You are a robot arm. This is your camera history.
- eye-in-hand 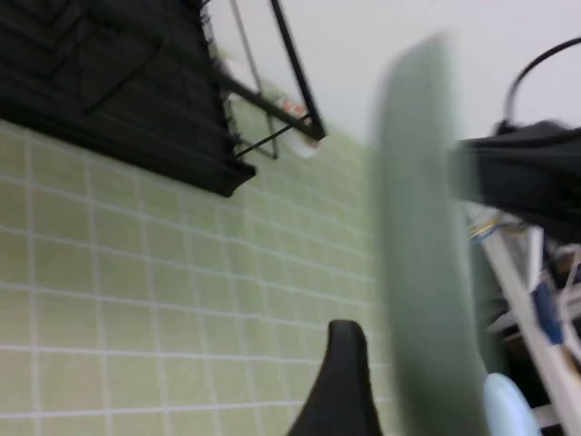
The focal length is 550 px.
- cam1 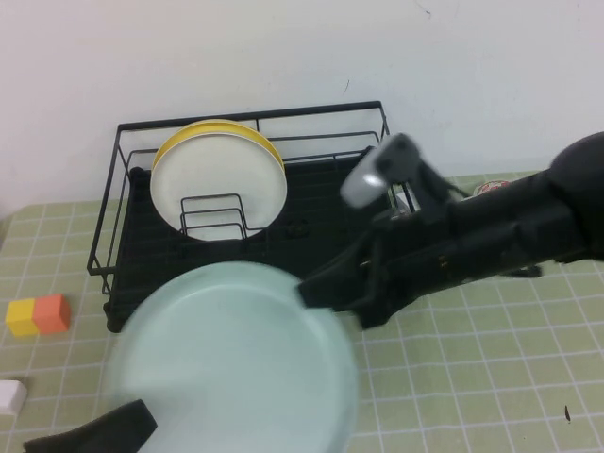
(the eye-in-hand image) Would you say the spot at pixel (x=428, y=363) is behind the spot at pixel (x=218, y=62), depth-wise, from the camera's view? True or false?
false

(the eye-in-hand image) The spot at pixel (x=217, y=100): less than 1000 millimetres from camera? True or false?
true

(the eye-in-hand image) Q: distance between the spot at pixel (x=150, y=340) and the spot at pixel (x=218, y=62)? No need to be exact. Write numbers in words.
three hundred eighty-two millimetres

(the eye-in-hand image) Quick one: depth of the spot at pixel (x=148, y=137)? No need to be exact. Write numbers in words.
five hundred eight millimetres

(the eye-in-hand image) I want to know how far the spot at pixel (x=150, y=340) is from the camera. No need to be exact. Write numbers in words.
four hundred thirty-seven millimetres

